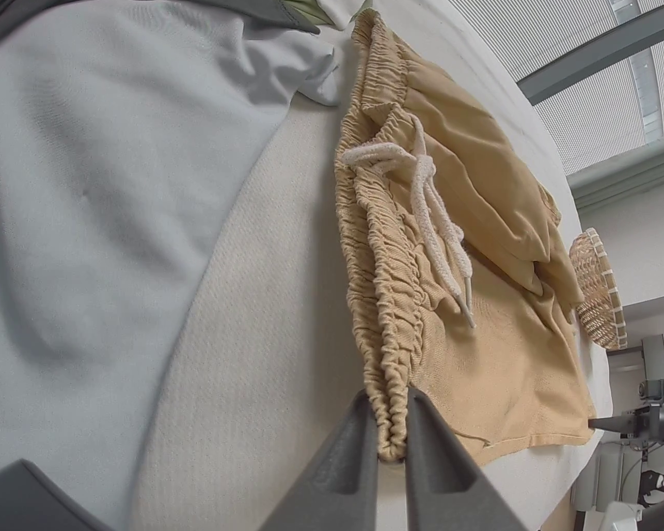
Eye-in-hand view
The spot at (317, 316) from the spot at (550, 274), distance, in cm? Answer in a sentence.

A straight line from the spot at (317, 316) to the spot at (550, 274) would be 24.8cm long.

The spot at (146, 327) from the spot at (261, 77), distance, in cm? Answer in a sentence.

A straight line from the spot at (146, 327) to the spot at (261, 77) would be 12.9cm long.

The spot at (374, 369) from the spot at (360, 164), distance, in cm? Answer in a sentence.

A straight line from the spot at (374, 369) to the spot at (360, 164) would be 9.4cm long.

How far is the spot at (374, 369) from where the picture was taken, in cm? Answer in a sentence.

The spot at (374, 369) has a depth from the camera of 8.5cm.

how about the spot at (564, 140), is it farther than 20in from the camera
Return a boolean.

True

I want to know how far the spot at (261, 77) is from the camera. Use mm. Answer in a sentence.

From where the picture was taken, the spot at (261, 77) is about 125mm away.

